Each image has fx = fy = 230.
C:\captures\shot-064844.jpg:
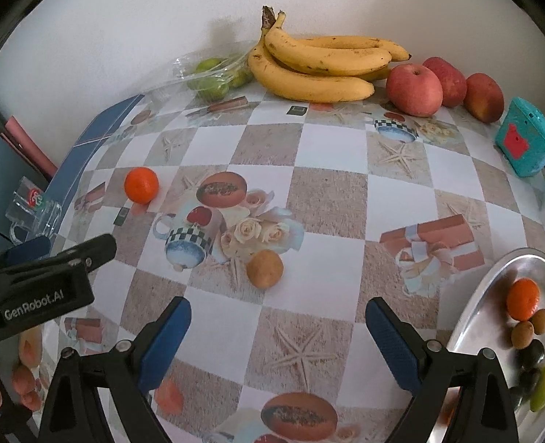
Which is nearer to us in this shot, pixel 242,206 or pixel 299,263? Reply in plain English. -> That would be pixel 299,263.
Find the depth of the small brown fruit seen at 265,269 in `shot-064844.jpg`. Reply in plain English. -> Estimated at 5.7 inches.
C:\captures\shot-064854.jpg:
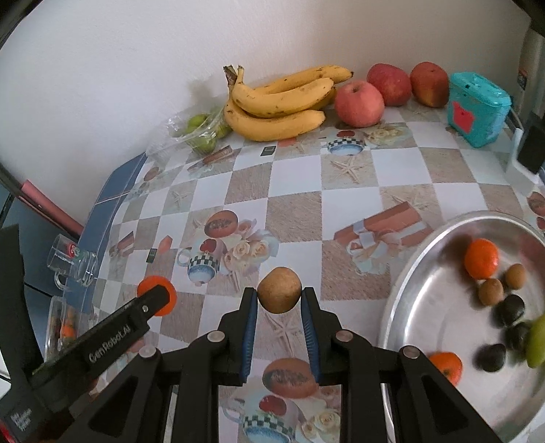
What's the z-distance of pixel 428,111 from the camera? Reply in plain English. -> Its depth is about 10.4 inches.
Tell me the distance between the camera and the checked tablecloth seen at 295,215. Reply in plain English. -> I'd say 9.9 inches.
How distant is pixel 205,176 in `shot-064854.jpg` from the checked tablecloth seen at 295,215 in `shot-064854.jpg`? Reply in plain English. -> About 7.3 inches, straight-line.
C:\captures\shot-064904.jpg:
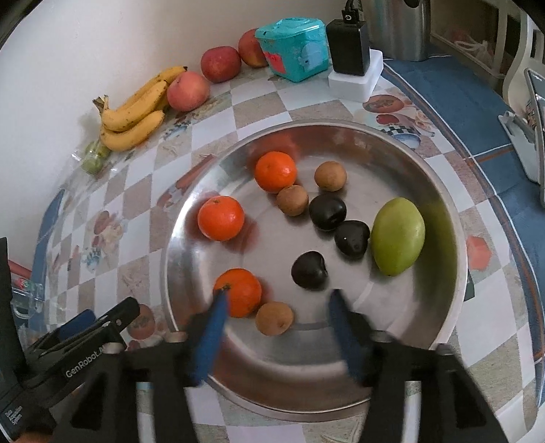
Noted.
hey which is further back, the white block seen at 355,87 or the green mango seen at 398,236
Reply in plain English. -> The white block is more distant.
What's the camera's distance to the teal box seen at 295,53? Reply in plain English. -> Maybe 9.2 inches.
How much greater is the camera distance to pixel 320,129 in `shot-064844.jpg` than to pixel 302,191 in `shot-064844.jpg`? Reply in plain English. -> Pixel 320,129 in `shot-064844.jpg` sits 1.2 inches further back.
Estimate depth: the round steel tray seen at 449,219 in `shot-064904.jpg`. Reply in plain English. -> I'd estimate 4.7 inches.
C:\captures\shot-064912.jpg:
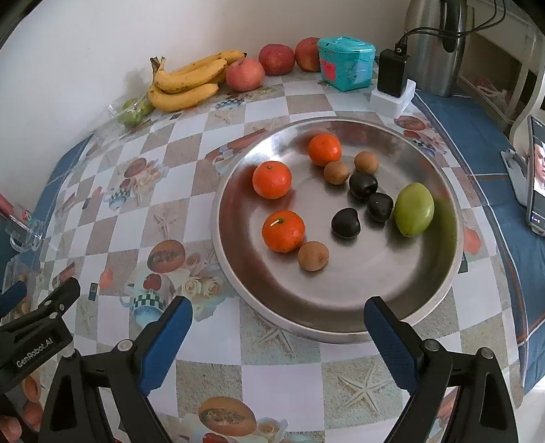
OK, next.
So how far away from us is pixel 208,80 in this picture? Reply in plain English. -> That's 14.3 inches.
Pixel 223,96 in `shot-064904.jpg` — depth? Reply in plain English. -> It's about 12.6 inches away.
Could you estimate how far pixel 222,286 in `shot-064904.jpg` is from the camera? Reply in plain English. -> Around 6.0 inches.
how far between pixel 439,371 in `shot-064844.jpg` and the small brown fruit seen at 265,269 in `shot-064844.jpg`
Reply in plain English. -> Looks like 4.6 inches.
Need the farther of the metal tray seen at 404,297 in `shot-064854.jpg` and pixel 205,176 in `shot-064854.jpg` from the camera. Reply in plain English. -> Pixel 205,176 in `shot-064854.jpg`, by depth.
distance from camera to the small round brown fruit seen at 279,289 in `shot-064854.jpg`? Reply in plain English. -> About 4.5 inches from the camera.
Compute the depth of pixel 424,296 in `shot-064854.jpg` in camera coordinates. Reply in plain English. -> Close to 6.1 inches.
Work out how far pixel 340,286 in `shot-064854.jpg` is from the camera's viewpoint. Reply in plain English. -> 7.7 inches or so.
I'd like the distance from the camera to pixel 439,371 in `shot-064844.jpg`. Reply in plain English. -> Maybe 1.8 inches.
